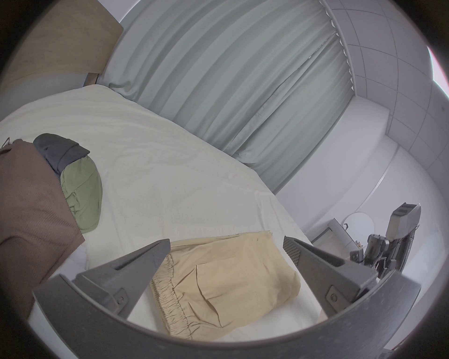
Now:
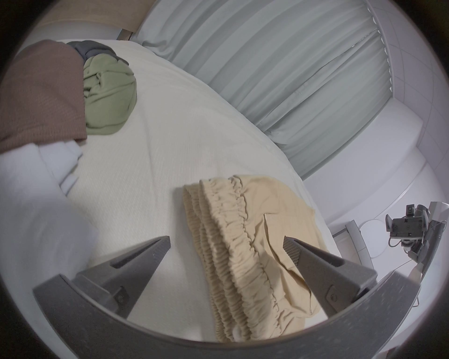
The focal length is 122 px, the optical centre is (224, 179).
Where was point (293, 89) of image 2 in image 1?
[253, 112]
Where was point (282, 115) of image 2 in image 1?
[246, 138]
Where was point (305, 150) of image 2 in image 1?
[274, 164]
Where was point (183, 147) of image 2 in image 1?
[138, 223]
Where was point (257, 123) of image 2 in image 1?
[224, 149]
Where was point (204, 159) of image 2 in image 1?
[154, 229]
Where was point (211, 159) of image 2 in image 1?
[160, 225]
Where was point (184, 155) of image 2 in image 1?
[140, 230]
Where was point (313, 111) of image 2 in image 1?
[276, 129]
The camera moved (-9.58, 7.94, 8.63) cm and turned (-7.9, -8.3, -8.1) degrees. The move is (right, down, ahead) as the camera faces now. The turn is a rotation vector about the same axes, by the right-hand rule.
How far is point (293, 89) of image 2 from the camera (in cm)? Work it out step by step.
Same point in image 1: (253, 112)
Lens distortion: too large to triangulate
Depth ~ 90.6 cm
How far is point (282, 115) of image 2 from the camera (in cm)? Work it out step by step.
Same point in image 1: (246, 138)
Lens distortion: too large to triangulate
Depth ~ 107.7 cm
